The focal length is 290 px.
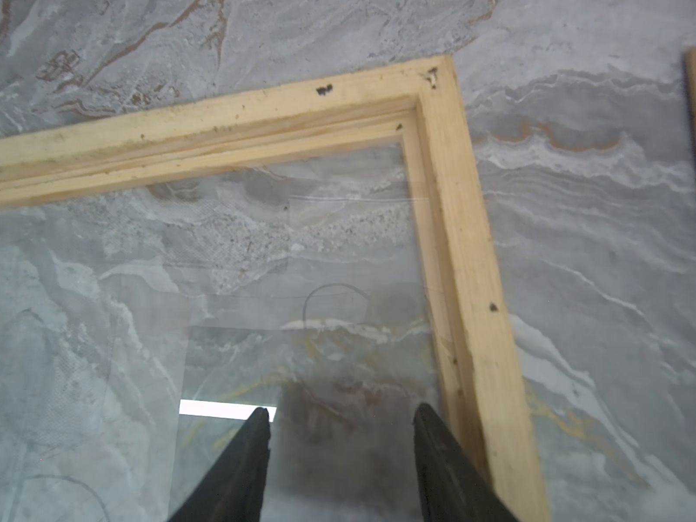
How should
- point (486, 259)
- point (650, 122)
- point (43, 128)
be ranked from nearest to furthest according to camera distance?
1. point (486, 259)
2. point (650, 122)
3. point (43, 128)

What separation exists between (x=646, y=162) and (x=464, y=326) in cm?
9.7

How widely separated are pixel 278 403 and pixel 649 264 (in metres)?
0.14

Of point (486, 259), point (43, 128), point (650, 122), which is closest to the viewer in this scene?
point (486, 259)

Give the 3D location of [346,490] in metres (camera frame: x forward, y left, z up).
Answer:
(0.102, 0.001, -0.074)

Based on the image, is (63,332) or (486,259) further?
(63,332)

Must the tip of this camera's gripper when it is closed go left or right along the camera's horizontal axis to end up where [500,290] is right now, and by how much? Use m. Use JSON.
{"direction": "right", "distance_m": 0.052}

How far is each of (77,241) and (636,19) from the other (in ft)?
0.86

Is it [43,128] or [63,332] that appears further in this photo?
[43,128]

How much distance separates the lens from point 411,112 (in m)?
0.12

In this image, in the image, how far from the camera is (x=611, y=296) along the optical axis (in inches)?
4.21

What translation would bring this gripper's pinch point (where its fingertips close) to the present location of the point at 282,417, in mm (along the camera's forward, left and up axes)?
(13, 21, -5)

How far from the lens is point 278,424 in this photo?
10.8cm

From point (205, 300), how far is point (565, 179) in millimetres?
151

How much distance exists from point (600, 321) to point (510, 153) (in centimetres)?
6.7

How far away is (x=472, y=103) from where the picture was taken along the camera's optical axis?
0.413ft

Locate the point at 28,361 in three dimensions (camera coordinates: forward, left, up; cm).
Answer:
(12.0, 13.6, -4.0)

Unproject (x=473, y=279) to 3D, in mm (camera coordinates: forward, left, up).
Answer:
(97, -41, -6)

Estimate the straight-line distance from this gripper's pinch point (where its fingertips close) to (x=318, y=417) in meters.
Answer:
0.01

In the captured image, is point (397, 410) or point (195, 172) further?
point (195, 172)

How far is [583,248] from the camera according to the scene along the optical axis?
0.11 m

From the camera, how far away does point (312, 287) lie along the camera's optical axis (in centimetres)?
11.6

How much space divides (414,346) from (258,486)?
0.06 m

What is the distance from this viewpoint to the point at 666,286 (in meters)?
0.11

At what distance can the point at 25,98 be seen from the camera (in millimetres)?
148

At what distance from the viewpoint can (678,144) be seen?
115 millimetres

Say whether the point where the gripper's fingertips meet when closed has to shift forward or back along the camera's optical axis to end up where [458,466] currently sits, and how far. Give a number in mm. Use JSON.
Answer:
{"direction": "back", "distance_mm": 27}
